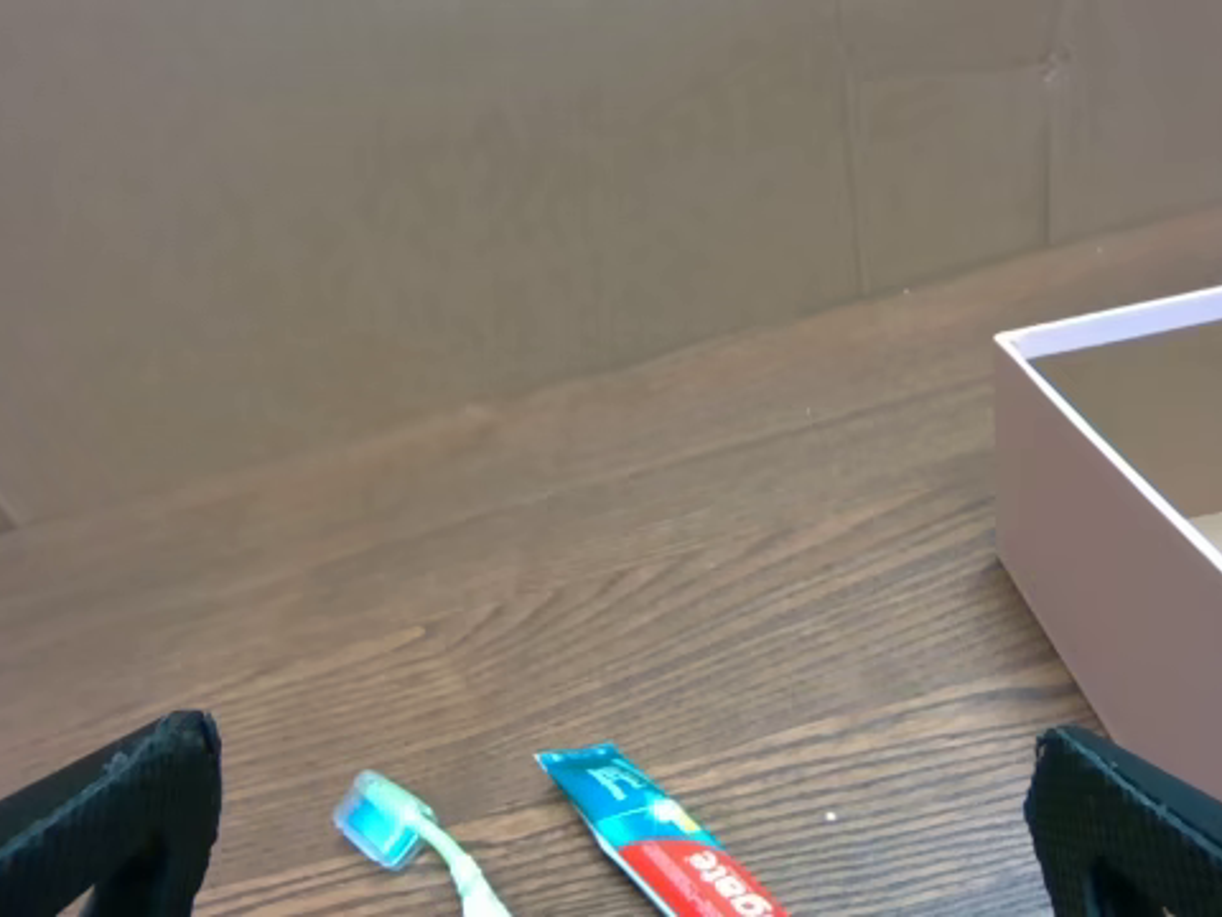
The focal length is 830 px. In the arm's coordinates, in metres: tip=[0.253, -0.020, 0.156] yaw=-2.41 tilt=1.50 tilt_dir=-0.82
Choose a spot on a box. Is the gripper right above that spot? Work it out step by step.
Box: at (1220, 416)
Going straight down, the gripper lands: below the picture
Error right in the picture ≈ 0.203 m
Error up in the picture ≈ 0.213 m
Picture right, in the arm's axes = (cos(yaw), sin(yaw)) = (cos(-2.41), sin(-2.41)) = (-0.744, -0.668)
Picture up, in the arm's axes = (-sin(yaw), cos(yaw)) = (0.668, -0.744)
Move = error right × picture right + error up × picture up = 0.203 × (-0.744, -0.668) + 0.213 × (0.668, -0.744) = (-0.009, -0.294) m
Target = tip + move = (0.253, -0.020) + (-0.009, -0.294) = (0.244, -0.314) m
Length of the move = √((-0.009)² + (-0.294)²) = 0.294 m
Lined up (within 0.02 m)? 0.294 ≥ 0.02, so no
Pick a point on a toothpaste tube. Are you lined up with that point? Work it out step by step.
Toothpaste tube: at (655, 839)
Going straight down, the gripper lands: below the picture
Error right in the picture ≈ -0.026 m
Error up in the picture ≈ 0.096 m
Picture right, in the arm's axes = (cos(yaw), sin(yaw)) = (cos(-2.41), sin(-2.41)) = (-0.744, -0.668)
Picture up, in the arm's axes = (-sin(yaw), cos(yaw)) = (0.668, -0.744)
Move = error right × picture right + error up × picture up = -0.026 × (-0.744, -0.668) + 0.096 × (0.668, -0.744) = (0.083, -0.054) m
Target = tip + move = (0.253, -0.020) + (0.083, -0.054) = (0.336, -0.074) m
Length of the move = √(0.083² + (-0.054)²) = 0.099 m
Lined up (within 0.02 m)? 0.099 ≥ 0.02, so no
